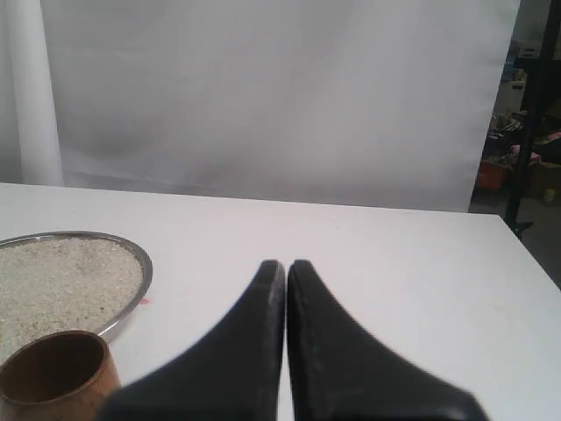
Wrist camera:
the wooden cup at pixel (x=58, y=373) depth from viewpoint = 31.7 cm
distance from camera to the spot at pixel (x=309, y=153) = 82.5 cm
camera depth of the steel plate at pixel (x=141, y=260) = 48.8 cm
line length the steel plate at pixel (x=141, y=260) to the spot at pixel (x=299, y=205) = 30.9 cm
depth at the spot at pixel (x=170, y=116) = 83.5 cm
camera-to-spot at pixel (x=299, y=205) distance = 72.7 cm
